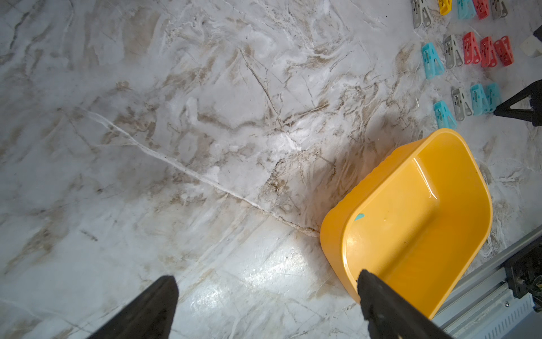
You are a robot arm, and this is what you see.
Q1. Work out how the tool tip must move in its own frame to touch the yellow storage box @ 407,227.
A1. Right by 8.8 in; down by 4.7 in; forward by 6.9 in.

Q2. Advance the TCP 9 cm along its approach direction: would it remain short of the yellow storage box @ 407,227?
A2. Yes.

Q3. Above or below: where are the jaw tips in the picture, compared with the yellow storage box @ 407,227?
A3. Below.

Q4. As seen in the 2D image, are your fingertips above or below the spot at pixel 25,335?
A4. Above.

